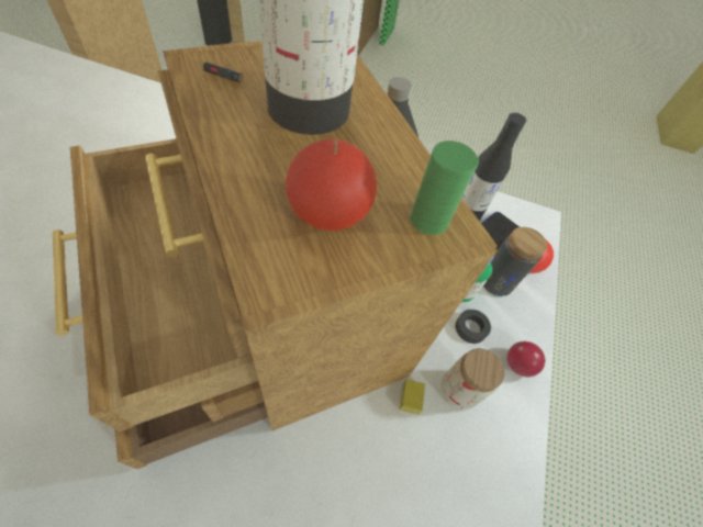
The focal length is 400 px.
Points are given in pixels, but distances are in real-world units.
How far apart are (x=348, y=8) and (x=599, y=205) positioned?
6.720 ft

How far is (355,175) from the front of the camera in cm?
29.5

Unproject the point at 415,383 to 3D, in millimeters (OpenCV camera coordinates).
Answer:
(95, 179, 597)

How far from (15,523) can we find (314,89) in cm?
60.3

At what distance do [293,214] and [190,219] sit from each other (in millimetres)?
247

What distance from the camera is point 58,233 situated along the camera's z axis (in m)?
0.456

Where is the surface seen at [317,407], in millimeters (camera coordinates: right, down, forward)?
(-46, 200, 557)

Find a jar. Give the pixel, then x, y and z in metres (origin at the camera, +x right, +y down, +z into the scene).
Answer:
(515, 260), at (0.260, -0.004, 0.638)

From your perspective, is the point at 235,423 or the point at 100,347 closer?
the point at 100,347

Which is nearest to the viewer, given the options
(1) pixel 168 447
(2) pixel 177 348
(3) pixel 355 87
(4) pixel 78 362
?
(2) pixel 177 348

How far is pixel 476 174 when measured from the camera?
73.2 cm

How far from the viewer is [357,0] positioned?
0.325m

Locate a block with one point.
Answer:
[412, 396]

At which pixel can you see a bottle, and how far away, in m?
(493, 166), 0.700 m

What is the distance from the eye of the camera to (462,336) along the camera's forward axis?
26.25 inches

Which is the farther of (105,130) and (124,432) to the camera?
(105,130)

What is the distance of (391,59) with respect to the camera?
2509 millimetres

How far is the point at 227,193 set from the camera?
0.353 m

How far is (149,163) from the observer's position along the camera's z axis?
1.374 ft

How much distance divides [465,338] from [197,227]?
1.472 feet
